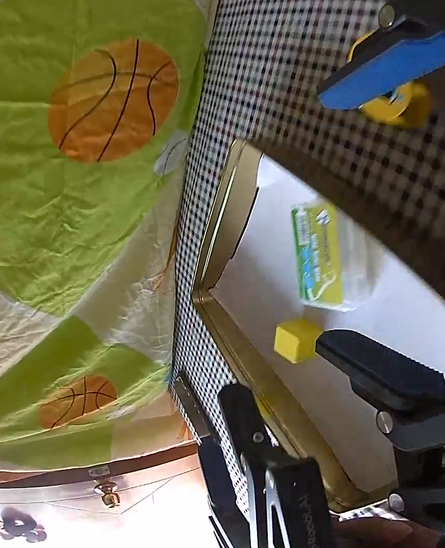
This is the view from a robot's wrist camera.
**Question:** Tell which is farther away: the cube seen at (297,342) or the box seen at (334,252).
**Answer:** the cube

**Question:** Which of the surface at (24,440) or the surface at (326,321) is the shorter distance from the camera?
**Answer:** the surface at (326,321)

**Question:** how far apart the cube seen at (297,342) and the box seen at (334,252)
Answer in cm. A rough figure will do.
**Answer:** 8 centimeters

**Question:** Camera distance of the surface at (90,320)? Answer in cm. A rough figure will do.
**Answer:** 47 centimeters

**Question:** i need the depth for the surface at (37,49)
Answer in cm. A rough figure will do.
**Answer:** 23 centimeters

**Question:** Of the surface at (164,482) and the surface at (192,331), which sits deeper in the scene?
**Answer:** the surface at (164,482)

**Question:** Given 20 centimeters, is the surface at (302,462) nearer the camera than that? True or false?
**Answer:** true

